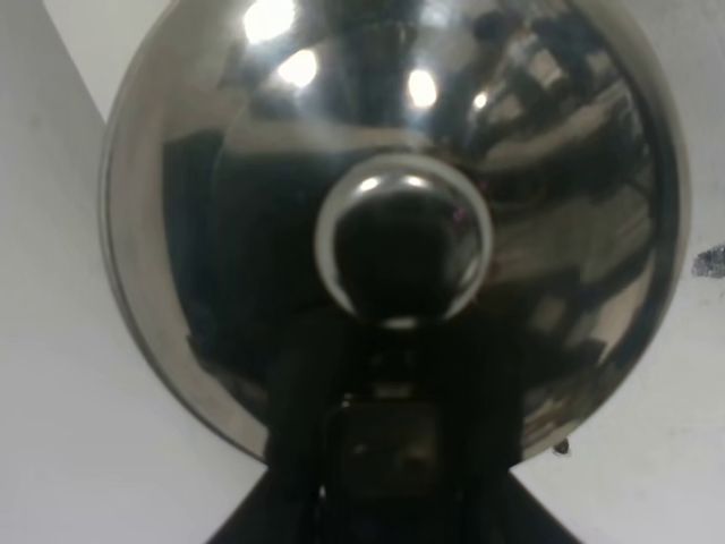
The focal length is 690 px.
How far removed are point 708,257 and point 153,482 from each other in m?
0.35

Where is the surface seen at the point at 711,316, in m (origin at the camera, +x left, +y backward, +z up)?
(-0.106, -0.210, -0.014)

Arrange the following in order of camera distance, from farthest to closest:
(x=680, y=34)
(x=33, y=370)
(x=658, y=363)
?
(x=33, y=370) > (x=658, y=363) > (x=680, y=34)

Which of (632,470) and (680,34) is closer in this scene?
(680,34)

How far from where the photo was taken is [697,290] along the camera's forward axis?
206 millimetres

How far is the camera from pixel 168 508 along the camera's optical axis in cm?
43.4

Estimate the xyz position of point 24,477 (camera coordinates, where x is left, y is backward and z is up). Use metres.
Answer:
(0.182, -0.375, -0.112)

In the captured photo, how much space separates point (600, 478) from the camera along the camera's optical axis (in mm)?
280

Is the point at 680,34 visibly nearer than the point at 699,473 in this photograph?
Yes

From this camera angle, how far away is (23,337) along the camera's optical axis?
1.207 ft

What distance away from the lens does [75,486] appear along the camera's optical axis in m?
0.40

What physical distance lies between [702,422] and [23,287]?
322 millimetres

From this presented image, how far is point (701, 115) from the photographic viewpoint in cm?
17.5

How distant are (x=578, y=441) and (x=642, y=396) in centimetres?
4.2

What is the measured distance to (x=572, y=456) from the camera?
0.922ft

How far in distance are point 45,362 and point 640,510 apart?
302 millimetres

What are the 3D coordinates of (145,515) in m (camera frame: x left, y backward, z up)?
(0.132, -0.425, -0.150)

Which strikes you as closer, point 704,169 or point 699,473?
point 704,169

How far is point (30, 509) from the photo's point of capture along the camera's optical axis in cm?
37.8

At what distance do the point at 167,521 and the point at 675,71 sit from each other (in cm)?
39.0

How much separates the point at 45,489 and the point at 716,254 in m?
0.35

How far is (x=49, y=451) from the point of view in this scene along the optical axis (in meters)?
0.38

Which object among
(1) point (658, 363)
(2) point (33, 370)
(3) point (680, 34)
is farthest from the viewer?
(2) point (33, 370)
